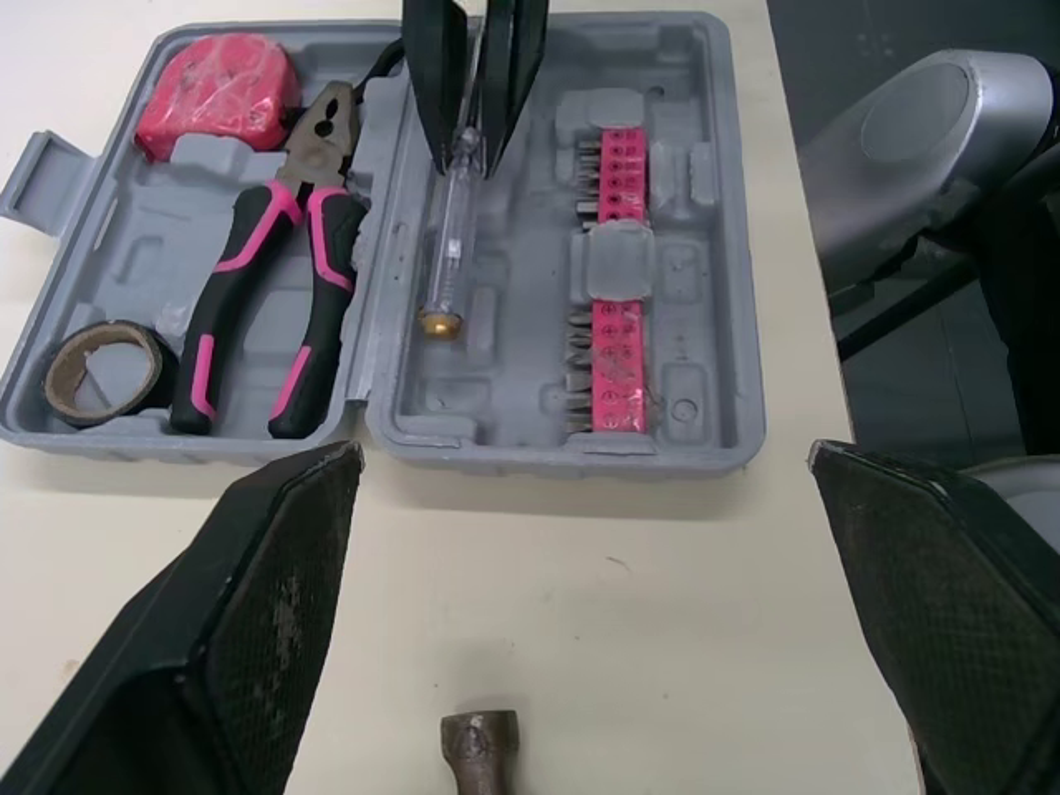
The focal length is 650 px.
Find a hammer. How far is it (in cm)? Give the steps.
Location: (481, 741)
Edges: (443, 752), (515, 752)
Apparent size = 515 - 443 = 72 px
Real size ≈ 2.0 cm
Depth = focal length × real size / apparent size = 650 × 2.0 / 72 = 18.1 cm
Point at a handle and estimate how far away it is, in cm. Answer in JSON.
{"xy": [267, 211], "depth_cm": 23.2}
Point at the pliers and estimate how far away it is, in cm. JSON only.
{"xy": [307, 186], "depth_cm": 24.5}
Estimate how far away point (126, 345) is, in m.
0.223
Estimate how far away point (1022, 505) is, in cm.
25.9
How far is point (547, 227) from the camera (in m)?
0.238
